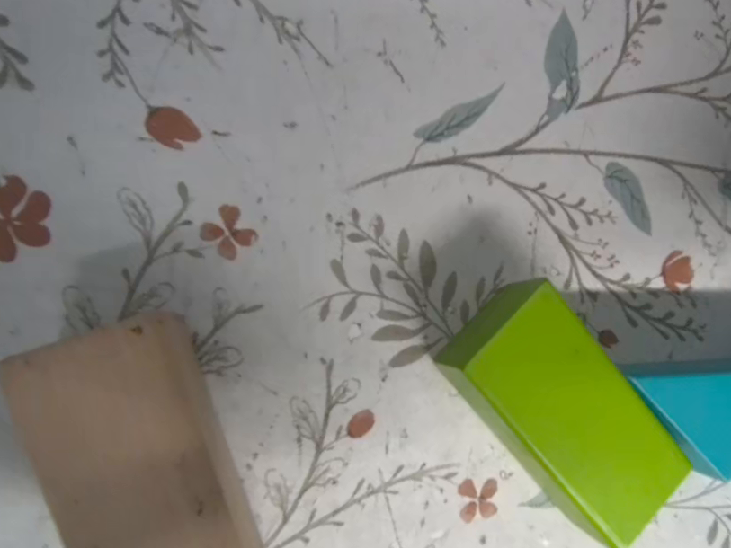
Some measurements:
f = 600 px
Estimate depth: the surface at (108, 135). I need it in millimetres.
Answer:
154 mm
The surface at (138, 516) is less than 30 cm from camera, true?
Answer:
yes
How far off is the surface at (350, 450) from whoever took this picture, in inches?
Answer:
6.1 in
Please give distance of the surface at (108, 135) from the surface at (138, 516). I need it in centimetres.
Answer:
8.1 cm
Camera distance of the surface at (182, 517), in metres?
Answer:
0.123 m
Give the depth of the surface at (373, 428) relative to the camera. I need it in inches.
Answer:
6.1 in
